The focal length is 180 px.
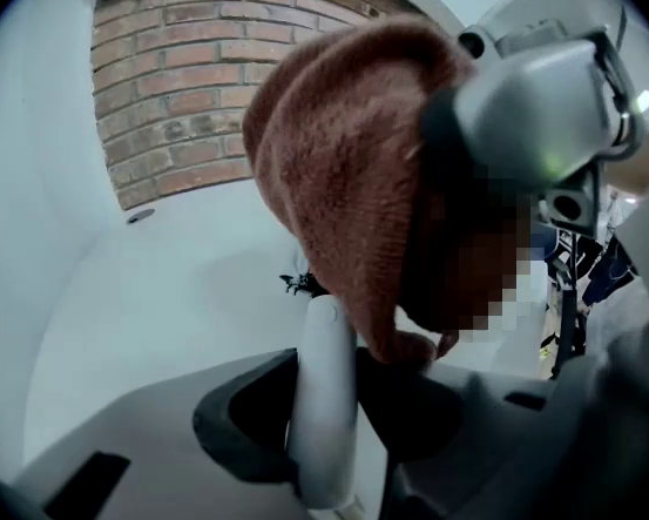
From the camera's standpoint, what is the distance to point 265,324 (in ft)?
0.45

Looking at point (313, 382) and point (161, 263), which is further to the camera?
point (161, 263)

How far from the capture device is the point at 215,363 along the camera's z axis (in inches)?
4.25

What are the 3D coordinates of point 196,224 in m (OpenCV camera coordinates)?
(-0.210, -0.058, 0.254)

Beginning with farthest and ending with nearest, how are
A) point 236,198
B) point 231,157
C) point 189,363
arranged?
point 231,157, point 236,198, point 189,363

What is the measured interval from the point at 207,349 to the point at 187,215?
0.921ft

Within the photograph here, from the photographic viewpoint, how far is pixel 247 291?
16.0 cm

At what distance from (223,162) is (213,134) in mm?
76

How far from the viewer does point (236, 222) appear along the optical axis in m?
0.26

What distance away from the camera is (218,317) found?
0.448 feet

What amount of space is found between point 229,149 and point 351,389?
0.53 metres

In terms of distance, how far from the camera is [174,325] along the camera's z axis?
0.12 meters

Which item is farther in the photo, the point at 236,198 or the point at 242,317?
the point at 236,198

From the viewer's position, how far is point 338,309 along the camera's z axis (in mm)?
87

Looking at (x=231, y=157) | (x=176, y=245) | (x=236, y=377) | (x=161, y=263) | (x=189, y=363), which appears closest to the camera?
(x=236, y=377)

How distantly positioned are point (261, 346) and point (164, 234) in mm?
260

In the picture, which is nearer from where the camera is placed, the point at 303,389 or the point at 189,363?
the point at 303,389

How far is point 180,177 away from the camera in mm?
356

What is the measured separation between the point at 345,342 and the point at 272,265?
134mm

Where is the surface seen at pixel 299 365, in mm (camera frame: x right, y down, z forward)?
(-11, 47, 73)

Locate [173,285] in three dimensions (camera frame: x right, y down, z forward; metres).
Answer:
(-0.161, 0.028, 0.156)

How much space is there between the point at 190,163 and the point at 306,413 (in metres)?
0.53

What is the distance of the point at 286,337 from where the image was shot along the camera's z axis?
12.9 centimetres
